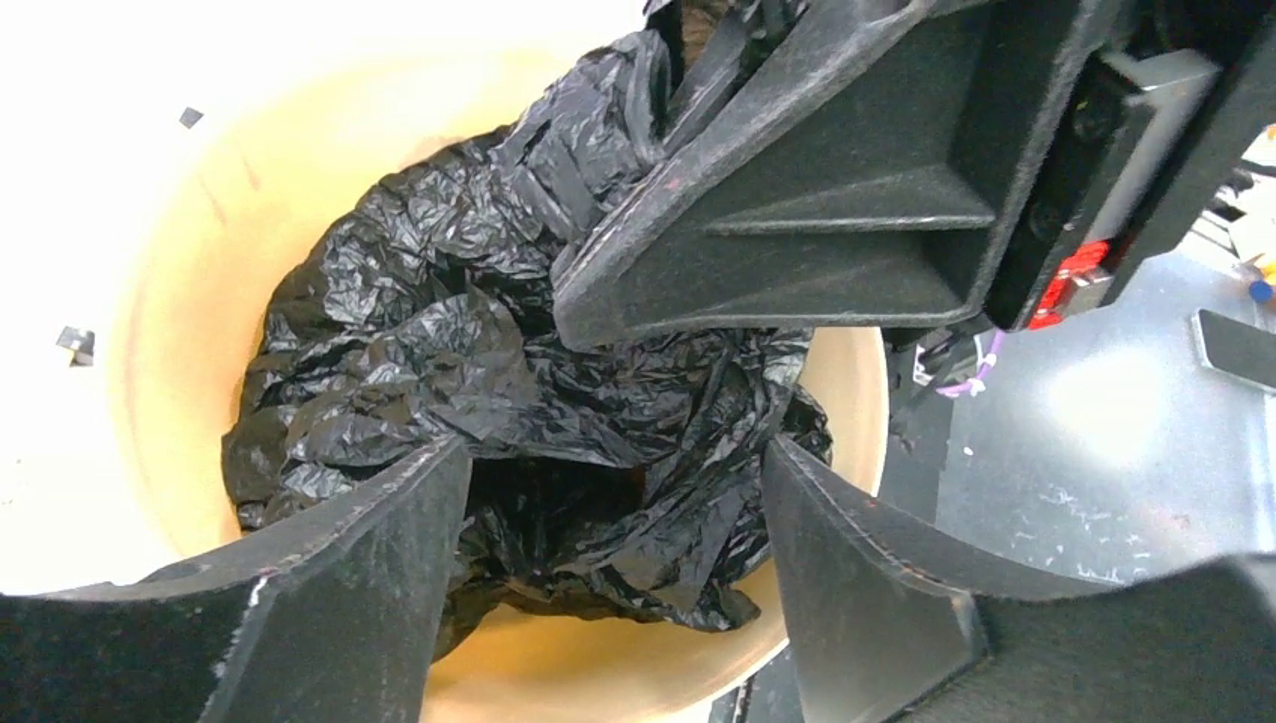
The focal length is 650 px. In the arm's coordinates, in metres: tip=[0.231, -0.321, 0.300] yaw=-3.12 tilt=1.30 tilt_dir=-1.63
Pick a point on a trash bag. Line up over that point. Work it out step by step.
Trash bag: pixel (662, 488)
Where the gripper would land: (573, 496)
Offset right in the image ≈ 0.022 m
Offset up in the image ≈ 0.000 m
Image right, in the arm's axes = (cos(yaw), sin(yaw)) = (cos(-3.12), sin(-3.12)) = (-1.000, -0.022)
Image up, in the arm's axes = (-sin(yaw), cos(yaw)) = (0.022, -1.000)
Move = offset right × image right + offset up × image up = 0.022 × (-1.000, -0.022) + 0.000 × (0.022, -1.000) = (-0.022, 0.000) m
Goal = tip + move = (0.231, -0.321) + (-0.022, 0.000) = (0.209, -0.321) m
Distance to move = √((-0.022)² + 0.000²) = 0.022 m
Lined up before moving (within 0.02 m)? 0.022 ≥ 0.02, so no
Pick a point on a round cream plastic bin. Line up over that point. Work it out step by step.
Round cream plastic bin: pixel (289, 161)
Where the gripper would land: (573, 496)
Offset right in the image ≈ -0.103 m
Offset up in the image ≈ 0.115 m
Image right, in the arm's axes = (cos(yaw), sin(yaw)) = (cos(-3.12), sin(-3.12)) = (-1.000, -0.022)
Image up, in the arm's axes = (-sin(yaw), cos(yaw)) = (0.022, -1.000)
Move = offset right × image right + offset up × image up = -0.103 × (-1.000, -0.022) + 0.115 × (0.022, -1.000) = (0.106, -0.113) m
Goal = tip + move = (0.231, -0.321) + (0.106, -0.113) = (0.337, -0.434) m
Distance to move = √(0.106² + (-0.113)²) = 0.155 m
Lined up before moving (within 0.02 m)? 0.155 ≥ 0.02, so no
